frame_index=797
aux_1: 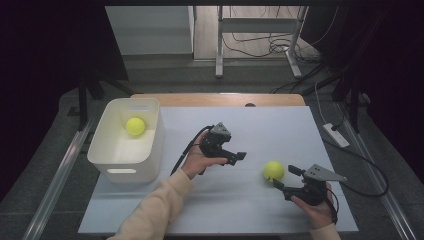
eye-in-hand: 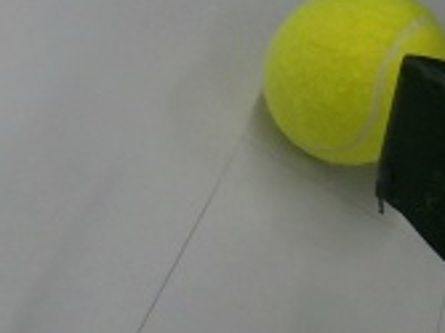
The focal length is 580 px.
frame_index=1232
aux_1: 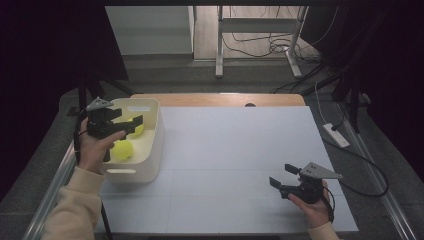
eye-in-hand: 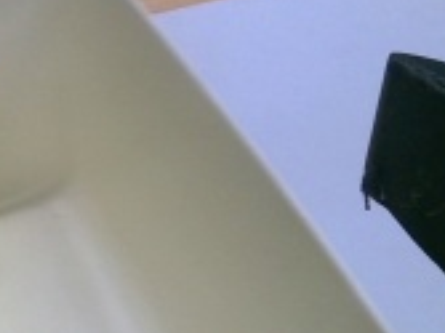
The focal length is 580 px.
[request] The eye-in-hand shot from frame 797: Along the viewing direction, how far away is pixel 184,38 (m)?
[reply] The depth is 0.262 metres.
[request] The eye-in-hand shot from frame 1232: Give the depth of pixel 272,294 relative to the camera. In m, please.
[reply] Roughly 0.192 metres from the viewpoint.
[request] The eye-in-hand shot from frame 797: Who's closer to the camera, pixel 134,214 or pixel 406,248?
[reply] Pixel 134,214 is nearer the lens.
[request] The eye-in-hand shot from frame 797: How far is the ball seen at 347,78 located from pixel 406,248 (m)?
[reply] Straight line: 0.078 metres.
